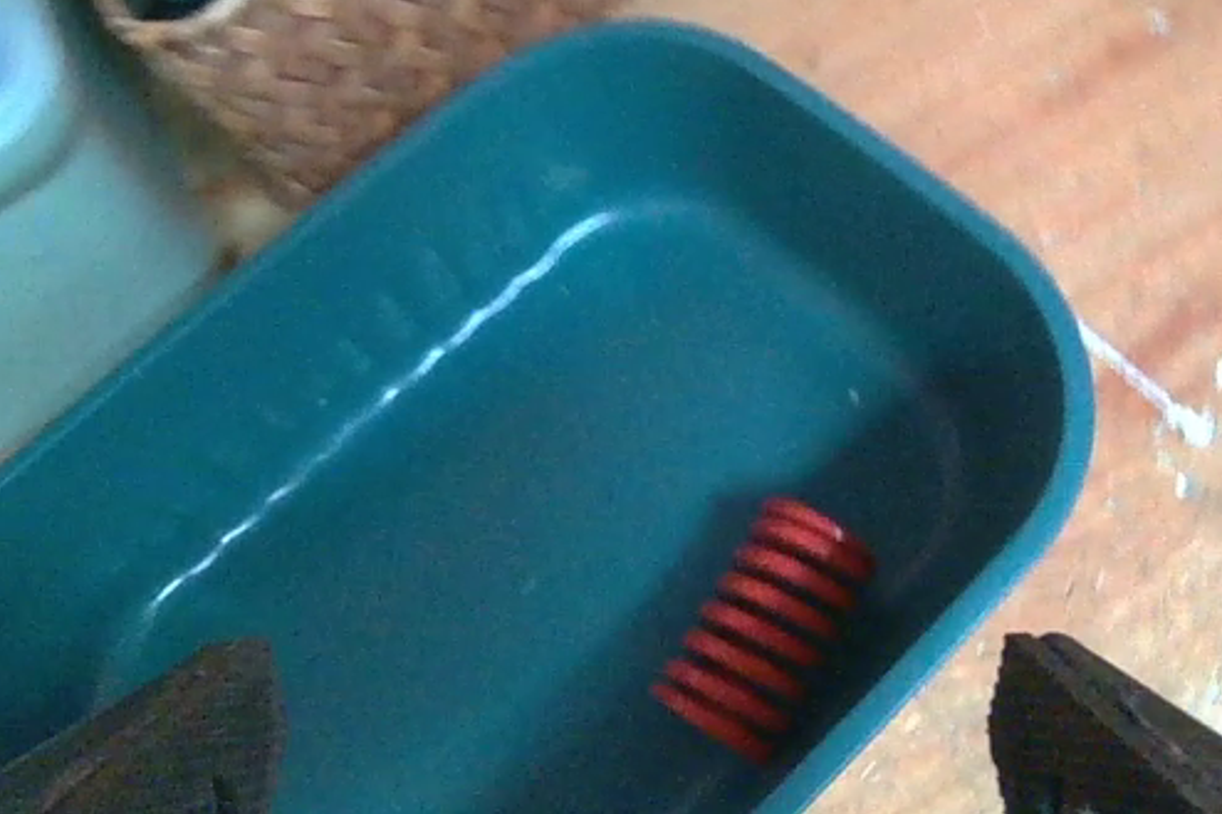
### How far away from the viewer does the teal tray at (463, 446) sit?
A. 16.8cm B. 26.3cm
B.

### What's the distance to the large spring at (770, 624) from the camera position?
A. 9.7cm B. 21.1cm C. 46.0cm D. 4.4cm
B.

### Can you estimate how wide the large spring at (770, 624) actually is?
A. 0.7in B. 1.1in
B.

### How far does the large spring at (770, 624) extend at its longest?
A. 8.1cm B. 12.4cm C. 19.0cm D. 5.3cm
D.

